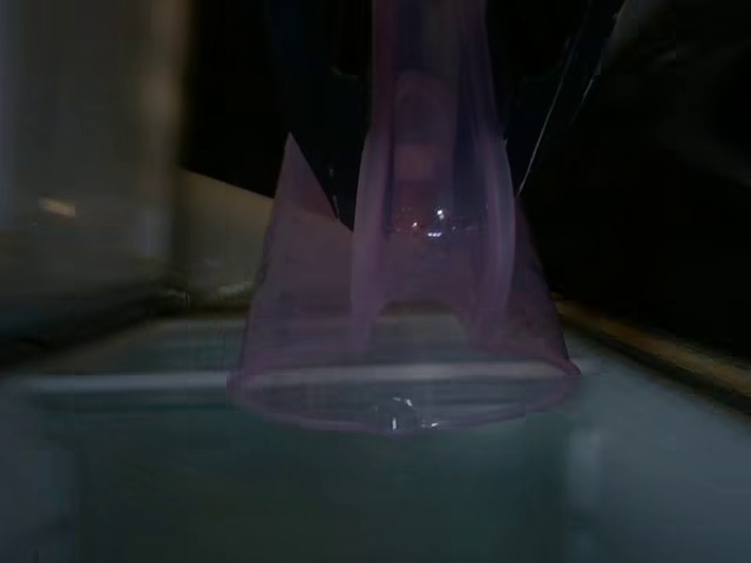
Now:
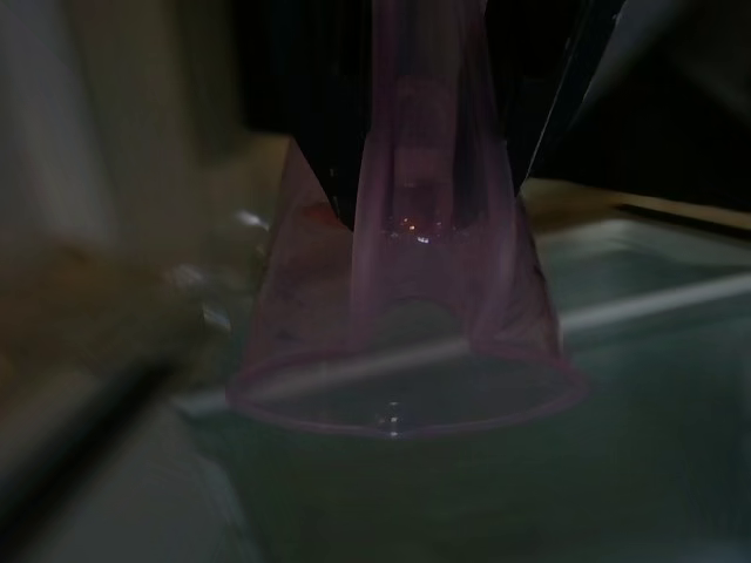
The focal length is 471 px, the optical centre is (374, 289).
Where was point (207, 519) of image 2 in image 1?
[37, 512]
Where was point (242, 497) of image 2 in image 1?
[89, 507]
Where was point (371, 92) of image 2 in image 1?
on the gripper
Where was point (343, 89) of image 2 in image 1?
on the gripper
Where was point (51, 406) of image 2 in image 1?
out of view
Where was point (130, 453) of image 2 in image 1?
out of view
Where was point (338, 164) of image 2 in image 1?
on the gripper
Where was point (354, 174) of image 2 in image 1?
on the gripper
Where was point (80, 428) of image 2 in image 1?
out of view
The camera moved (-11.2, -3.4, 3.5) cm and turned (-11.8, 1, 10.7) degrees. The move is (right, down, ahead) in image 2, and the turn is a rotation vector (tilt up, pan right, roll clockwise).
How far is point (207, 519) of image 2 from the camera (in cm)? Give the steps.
Same point in image 1: (37, 512)
Lens distortion: small
With the camera's turn undone = (37, 512) rotated by (11.8, -1, -10.7) degrees = (89, 458)
Disparity in x = 89 - 207 = -118 px
Pixels from centre = 89 - 374 = -285 px
Depth = (focal length * move right - pixels from centre * move ahead) / disparity = (471 * (-11.2) - (-285) * 3.5) / (-118) = (-5275.2 - (-997.5)) / (-118) = -4277.7 / (-118) = 36.3 cm
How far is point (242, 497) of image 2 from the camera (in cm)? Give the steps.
Same point in image 1: (89, 507)
Lens distortion: small
With the camera's turn undone = (89, 507) rotated by (11.8, -1, -10.7) degrees = (135, 445)
Disparity in x = 135 - 242 = -107 px
Pixels from centre = 135 - 374 = -239 px
Depth = (focal length * move right - pixels from centre * move ahead) / disparity = (471 * (-11.2) - (-239) * 3.5) / (-107) = (-5275.2 - (-836.5)) / (-107) = -4438.7 / (-107) = 41.5 cm
